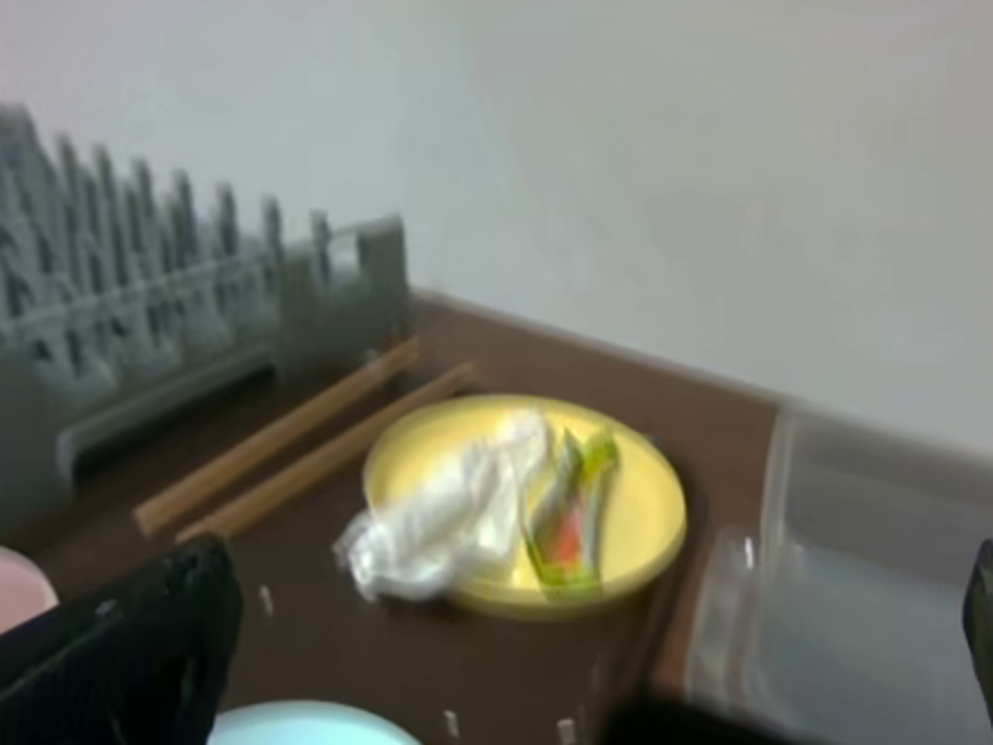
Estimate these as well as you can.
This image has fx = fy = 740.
Which way must you shift to be aligned with the yellow plate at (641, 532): left or right?
right
How far left or right should I steer the arm to line up with the white napkin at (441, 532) in centimeters?
left by 7.9 centimetres
Give the along-axis distance from the fingertip plane to the yellow plate. (Unit: centimeters)
about 26.7 centimetres
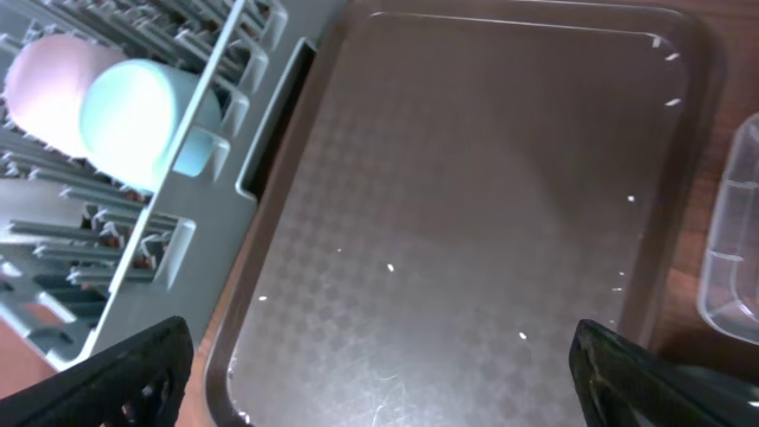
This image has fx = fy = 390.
Which way must you shift to be aligned with the light blue bowl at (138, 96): left or right?
left
Give the along-axis distance from the fingertip plane to the light blue bowl. (Unit: centimeters)
about 24.7 centimetres
